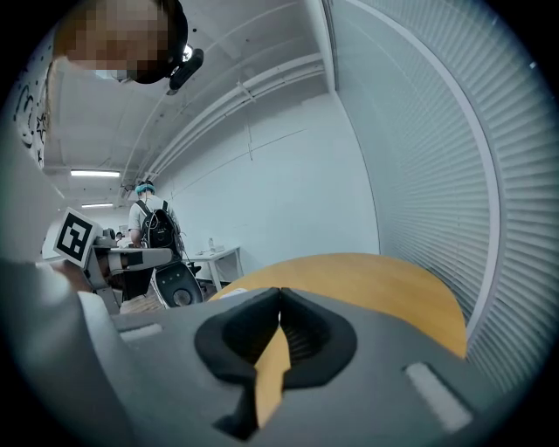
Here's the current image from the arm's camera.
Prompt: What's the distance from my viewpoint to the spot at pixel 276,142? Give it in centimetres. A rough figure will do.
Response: Close to 173cm.

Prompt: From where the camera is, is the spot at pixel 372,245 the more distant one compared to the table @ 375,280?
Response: yes

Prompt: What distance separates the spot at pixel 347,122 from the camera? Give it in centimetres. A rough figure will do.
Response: 119cm, roughly.

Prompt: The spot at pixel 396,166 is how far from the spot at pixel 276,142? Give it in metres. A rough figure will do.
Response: About 1.60m, straight-line.

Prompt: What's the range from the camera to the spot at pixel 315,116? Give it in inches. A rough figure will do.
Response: Close to 59in.

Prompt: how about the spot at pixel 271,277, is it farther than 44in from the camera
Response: no

